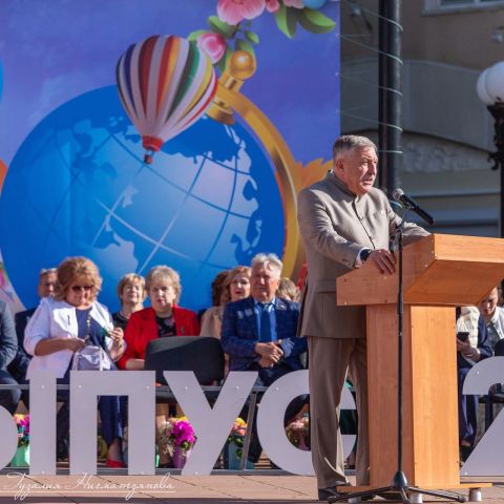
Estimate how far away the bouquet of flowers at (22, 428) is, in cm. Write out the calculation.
Edges: (21, 414), (24, 446)
Real size parallel to the image plane ≈ 21.2 cm
Size in the image = √((24 − 21)² + (446 − 414)²) = 32 px
Focal length ≈ 2180 px
Distance from the camera = focal length × real size ÷ size in the image = 2180 × 21.2 ÷ 32 = 1444.2 cm
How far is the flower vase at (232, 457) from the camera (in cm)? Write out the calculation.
Edges: (232, 441), (231, 470)
Real size parallel to the image plane ≈ 18.0 cm
Size in the image = √((232 − 231)² + (470 − 441)²) = 29 px
Distance from the camera = focal length × real size ÷ size in the image = 2180 × 18.0 ÷ 29 = 1353.1 cm
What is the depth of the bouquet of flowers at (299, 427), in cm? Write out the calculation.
Edges: (304, 406), (306, 449)
Real size parallel to the image plane ≈ 28.7 cm
Size in the image = √((306 − 304)² + (449 − 406)²) = 43 px
Distance from the camera = focal length × real size ÷ size in the image = 2180 × 28.7 ÷ 43 = 1455.0 cm
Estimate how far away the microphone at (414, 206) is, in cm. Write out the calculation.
Edges: (393, 190), (432, 225)
Real size parallel to the image plane ≈ 23.7 cm
Size in the image = √((432 − 393)² + (225 − 190)²) = 52 px
Distance from the camera = focal length × real size ÷ size in the image = 2180 × 23.7 ÷ 52 = 993.6 cm
